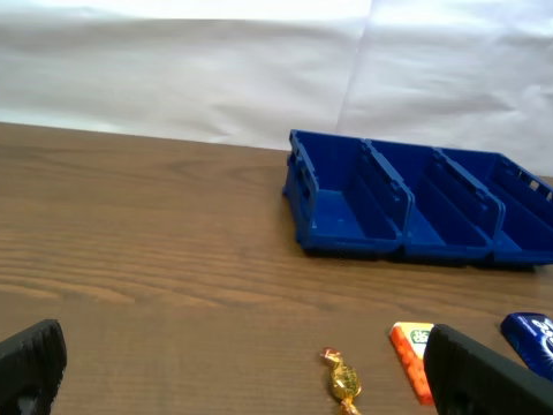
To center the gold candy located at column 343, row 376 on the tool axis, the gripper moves seven centimetres to the right and fifteen centimetres down.
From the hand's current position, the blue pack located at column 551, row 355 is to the right.
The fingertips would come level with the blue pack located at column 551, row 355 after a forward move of fifteen centimetres.
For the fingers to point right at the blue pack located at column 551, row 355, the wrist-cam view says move down.
